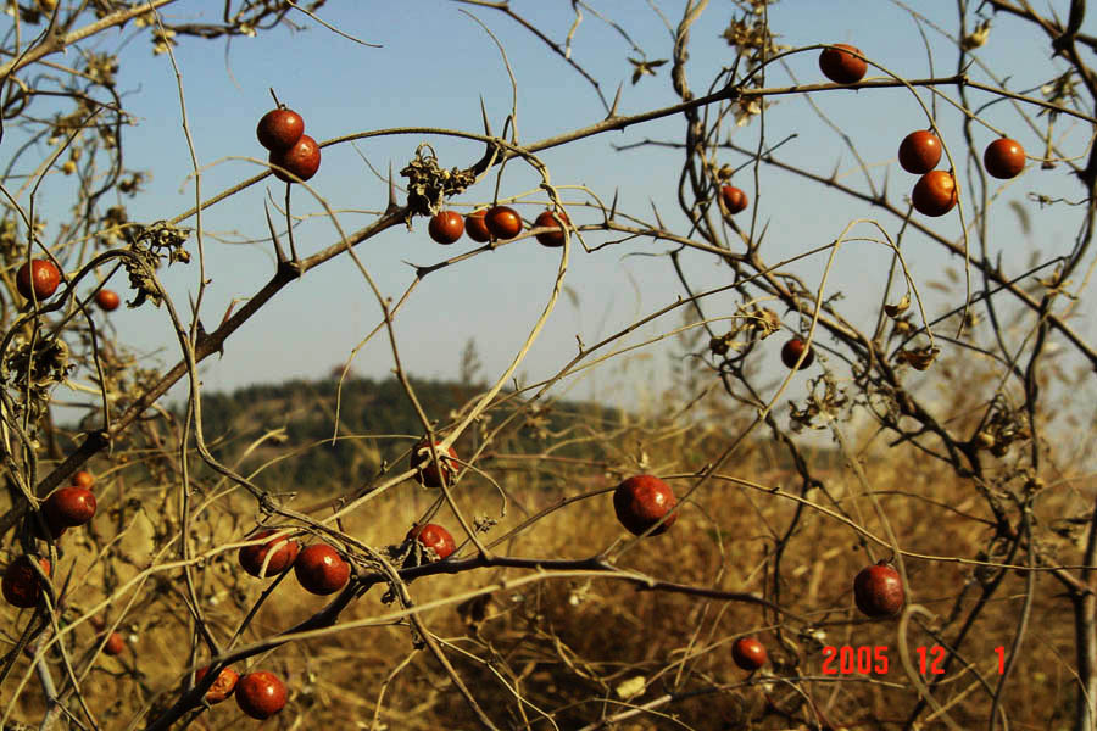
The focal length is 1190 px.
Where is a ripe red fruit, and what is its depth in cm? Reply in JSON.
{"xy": [644, 503], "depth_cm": 35.7}
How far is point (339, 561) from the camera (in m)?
0.367
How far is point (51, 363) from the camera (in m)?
0.394
